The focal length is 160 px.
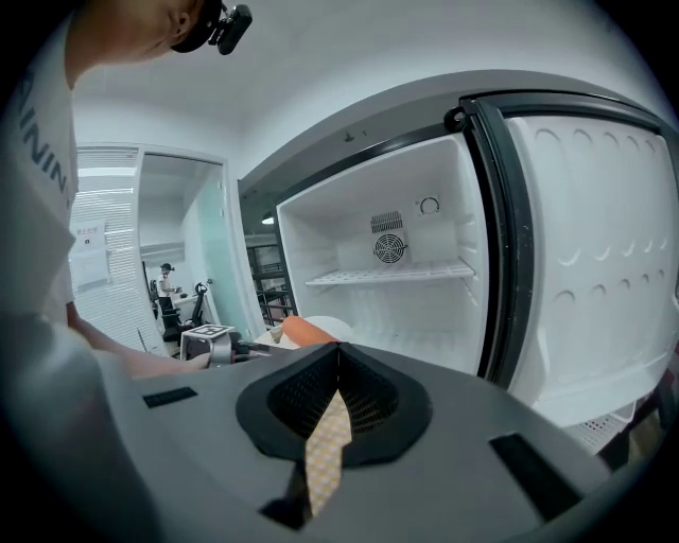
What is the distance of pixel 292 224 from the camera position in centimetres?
35.5

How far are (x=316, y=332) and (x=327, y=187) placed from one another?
0.816 feet

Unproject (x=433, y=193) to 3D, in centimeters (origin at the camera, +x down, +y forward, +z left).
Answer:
(-17.4, 32.6, -21.7)

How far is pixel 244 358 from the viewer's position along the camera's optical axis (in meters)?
0.193

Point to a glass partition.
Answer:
(215,244)

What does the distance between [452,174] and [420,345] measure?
395mm

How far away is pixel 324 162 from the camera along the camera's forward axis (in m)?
2.431

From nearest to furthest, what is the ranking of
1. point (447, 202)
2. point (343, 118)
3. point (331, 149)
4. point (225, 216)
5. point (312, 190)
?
point (312, 190) → point (447, 202) → point (343, 118) → point (225, 216) → point (331, 149)

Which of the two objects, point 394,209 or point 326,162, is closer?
point 394,209

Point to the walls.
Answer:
(350, 64)

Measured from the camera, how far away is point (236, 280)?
1427 millimetres

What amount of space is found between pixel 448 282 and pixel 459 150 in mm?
300

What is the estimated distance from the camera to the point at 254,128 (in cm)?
123.6

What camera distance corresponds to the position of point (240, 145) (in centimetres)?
138.4

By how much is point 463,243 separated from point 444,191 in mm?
137

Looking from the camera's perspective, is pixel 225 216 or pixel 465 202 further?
pixel 225 216

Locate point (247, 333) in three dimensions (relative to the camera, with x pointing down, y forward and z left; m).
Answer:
(0.714, 1.543, 1.007)

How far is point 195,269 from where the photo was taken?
207.4cm

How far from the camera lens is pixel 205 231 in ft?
5.431
